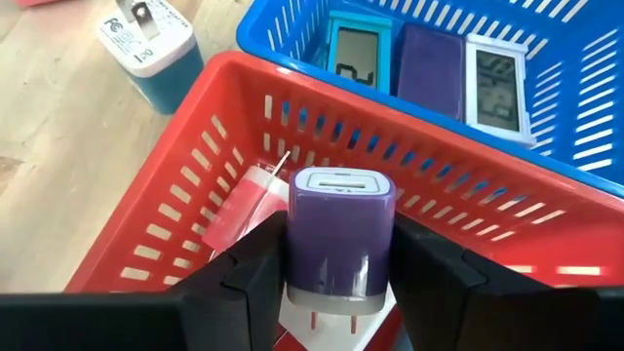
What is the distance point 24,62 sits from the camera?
0.541ft

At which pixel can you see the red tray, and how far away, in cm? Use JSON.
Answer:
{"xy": [185, 211], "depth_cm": 11.2}

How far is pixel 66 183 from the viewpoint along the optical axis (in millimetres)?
147

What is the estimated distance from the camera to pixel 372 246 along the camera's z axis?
0.08m

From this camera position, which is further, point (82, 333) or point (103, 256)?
point (103, 256)

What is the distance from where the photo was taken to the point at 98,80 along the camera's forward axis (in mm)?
165

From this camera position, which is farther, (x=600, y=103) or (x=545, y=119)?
(x=545, y=119)

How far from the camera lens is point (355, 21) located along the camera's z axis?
0.550ft

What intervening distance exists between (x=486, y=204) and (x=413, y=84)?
0.228 feet

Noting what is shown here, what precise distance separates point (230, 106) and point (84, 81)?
10.3 cm

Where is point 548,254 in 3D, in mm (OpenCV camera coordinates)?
(94, 33, 125)

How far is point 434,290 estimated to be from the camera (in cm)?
7.1

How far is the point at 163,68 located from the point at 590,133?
0.596 feet

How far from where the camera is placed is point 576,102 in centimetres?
14.5

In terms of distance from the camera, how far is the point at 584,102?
0.14 m

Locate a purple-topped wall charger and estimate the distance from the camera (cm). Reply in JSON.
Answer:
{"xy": [340, 234], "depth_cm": 8.3}

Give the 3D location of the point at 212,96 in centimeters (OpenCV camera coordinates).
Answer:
(-3.3, -2.6, 10.7)

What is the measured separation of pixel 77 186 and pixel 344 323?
0.438 ft

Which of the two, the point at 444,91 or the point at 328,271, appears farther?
the point at 444,91
